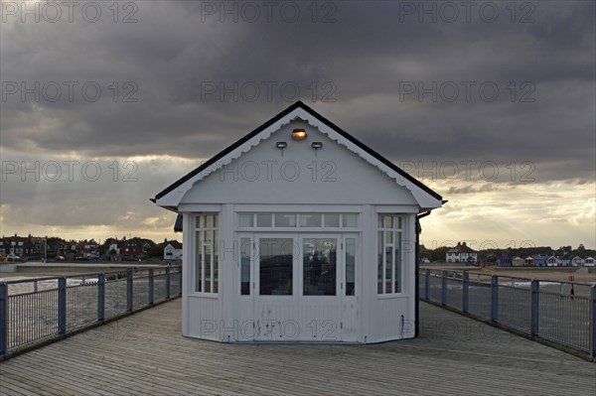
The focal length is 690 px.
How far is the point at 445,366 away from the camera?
11445 millimetres

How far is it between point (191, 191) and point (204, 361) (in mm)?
3808

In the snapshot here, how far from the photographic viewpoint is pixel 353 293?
556 inches

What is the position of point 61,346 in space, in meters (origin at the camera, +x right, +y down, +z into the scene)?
(-4.39, 2.76, 12.86)

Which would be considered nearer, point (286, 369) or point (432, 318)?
point (286, 369)

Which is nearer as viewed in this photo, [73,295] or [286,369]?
[286,369]

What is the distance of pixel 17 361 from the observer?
1124 cm

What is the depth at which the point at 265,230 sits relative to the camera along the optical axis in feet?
45.7

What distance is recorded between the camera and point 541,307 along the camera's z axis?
1446 cm

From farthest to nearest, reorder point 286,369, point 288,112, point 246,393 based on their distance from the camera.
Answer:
point 288,112 > point 286,369 > point 246,393

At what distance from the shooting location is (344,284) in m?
14.1

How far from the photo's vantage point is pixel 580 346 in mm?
12977

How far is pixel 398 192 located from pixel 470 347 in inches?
133

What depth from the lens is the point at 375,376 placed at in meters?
10.5

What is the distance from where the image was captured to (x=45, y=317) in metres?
13.0

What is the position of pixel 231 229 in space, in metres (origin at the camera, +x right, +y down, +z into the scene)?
(-1.32, 0.64, 13.93)

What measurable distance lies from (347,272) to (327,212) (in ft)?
4.20

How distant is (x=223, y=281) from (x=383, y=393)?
17.5 ft

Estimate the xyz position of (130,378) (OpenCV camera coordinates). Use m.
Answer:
(-2.46, 2.65, 10.20)

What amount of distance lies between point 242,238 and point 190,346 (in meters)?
2.35

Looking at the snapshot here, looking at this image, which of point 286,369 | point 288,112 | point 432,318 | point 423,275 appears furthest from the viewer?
point 423,275

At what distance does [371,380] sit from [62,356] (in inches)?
211
